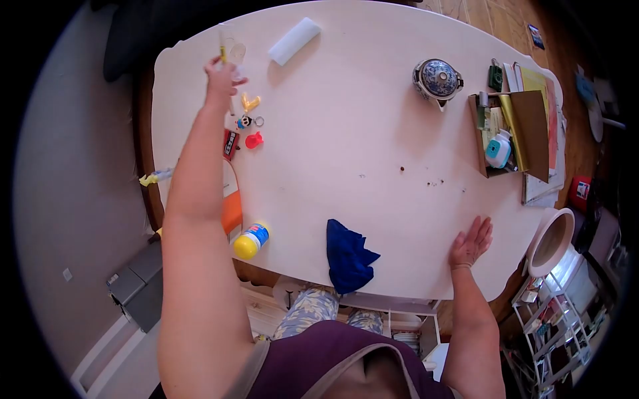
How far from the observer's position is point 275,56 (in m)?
0.35

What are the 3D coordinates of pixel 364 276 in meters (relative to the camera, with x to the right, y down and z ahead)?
(0.105, 0.195, 0.504)

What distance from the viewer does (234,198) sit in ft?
1.65

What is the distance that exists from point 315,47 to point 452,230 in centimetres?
52.7

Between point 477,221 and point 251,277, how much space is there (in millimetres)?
1434

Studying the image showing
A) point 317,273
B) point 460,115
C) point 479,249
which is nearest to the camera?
point 460,115

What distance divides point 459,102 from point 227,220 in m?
0.62

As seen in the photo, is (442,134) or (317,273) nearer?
(442,134)

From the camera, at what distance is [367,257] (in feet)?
1.65

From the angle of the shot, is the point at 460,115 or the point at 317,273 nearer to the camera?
the point at 460,115

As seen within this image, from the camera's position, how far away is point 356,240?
49.1 centimetres

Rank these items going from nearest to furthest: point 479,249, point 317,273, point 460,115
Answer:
1. point 460,115
2. point 479,249
3. point 317,273

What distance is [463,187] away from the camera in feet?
1.27

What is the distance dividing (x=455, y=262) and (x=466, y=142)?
29.4 centimetres

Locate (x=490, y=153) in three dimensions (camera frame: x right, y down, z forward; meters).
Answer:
(0.330, -0.097, 0.296)

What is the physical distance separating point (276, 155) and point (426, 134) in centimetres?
34.1

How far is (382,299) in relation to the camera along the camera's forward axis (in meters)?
0.75

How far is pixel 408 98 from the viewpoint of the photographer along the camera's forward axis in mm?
344

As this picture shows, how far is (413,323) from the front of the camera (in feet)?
3.48

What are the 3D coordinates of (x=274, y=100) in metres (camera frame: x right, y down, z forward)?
(-0.113, -0.232, 0.411)

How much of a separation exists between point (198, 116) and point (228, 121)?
7.42 inches

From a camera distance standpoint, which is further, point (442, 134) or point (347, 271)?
point (347, 271)

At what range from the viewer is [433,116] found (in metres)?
0.35
